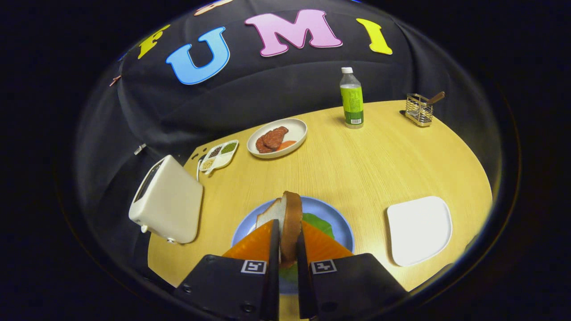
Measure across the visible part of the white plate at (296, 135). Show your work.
Actual size ≈ 20.5 cm
Edges: (248, 148), (307, 129)
Apparent size = √((307 − 248)² + (148 − 129)²) = 62 px
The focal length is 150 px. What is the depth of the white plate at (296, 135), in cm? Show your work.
Distance from the camera = focal length × actual size / apparent size = 150 × 20.5 / 62 = 49.6 cm
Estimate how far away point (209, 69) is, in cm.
41.2
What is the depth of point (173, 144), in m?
0.673
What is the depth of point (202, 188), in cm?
37.0
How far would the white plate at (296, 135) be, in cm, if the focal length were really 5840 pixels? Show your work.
Distance from the camera = focal length × actual size / apparent size = 5840 × 20.5 / 62 = 1931.0 cm
